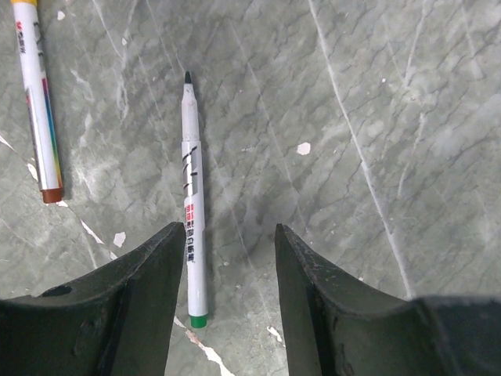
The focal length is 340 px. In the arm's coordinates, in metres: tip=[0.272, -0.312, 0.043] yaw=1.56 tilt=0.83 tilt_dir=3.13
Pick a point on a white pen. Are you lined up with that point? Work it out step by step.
White pen: pixel (192, 171)
Spot straight below the gripper: (232, 218)
Gap right in the image: about -0.021 m
Gap up in the image: about 0.025 m
Image right, in the arm's axes = (cos(yaw), sin(yaw)) = (cos(1.56), sin(1.56)) = (0.011, 1.000)
Image up, in the arm's axes = (-sin(yaw), cos(yaw)) = (-1.000, 0.011)
Move = gap right * image right + gap up * image up = -0.021 * (0.011, 1.000) + 0.025 * (-1.000, 0.011) = (-0.025, -0.021) m
New position = tip + move = (0.272, -0.312) + (-0.025, -0.021) = (0.247, -0.333) m
Length of the move = sqrt((-0.025)^2 + (-0.021)^2) = 0.033 m
Lined up (within 0.02 m)? 0.033 >= 0.02, so no
